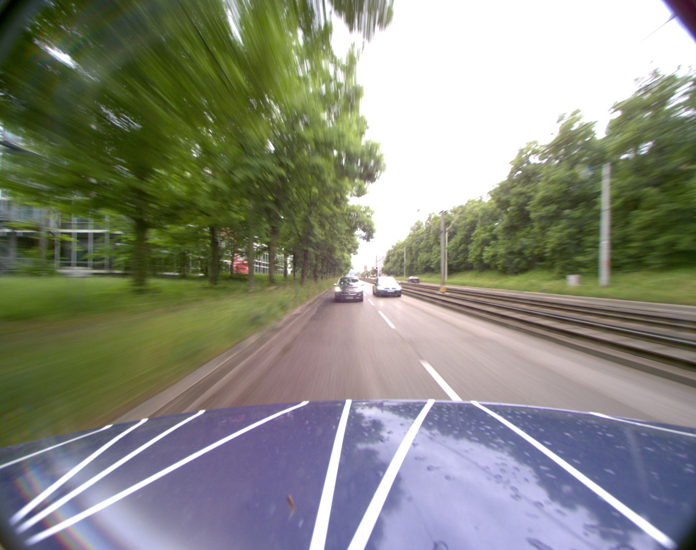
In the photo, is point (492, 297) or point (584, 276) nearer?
point (492, 297)

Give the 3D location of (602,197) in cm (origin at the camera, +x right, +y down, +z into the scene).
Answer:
(2160, -683, 2085)

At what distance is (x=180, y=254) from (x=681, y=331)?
32.5 meters

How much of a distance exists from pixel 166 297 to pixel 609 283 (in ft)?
98.8

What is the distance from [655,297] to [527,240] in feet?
48.1

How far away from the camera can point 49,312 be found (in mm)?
6776

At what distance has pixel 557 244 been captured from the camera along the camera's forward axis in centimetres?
2423

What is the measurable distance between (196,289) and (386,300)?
42.8 feet

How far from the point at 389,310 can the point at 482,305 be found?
510cm

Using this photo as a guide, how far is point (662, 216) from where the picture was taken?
17.3 metres

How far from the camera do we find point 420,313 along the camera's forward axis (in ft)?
34.8

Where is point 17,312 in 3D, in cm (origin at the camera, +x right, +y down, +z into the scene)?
(-942, 99, 693)

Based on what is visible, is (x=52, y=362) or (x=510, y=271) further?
(x=510, y=271)

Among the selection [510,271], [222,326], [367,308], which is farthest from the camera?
[510,271]

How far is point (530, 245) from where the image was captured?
95.6ft

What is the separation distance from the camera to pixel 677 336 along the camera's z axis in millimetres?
6561

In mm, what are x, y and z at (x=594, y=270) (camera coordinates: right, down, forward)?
(20924, -614, 20905)

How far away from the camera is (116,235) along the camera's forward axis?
28.0 m

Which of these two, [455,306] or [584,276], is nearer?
[455,306]

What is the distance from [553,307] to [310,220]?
14.0 m

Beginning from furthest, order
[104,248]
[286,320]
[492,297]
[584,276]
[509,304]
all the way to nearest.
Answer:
1. [104,248]
2. [584,276]
3. [492,297]
4. [509,304]
5. [286,320]

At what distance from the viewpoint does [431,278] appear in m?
57.3

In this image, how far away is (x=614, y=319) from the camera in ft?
27.0
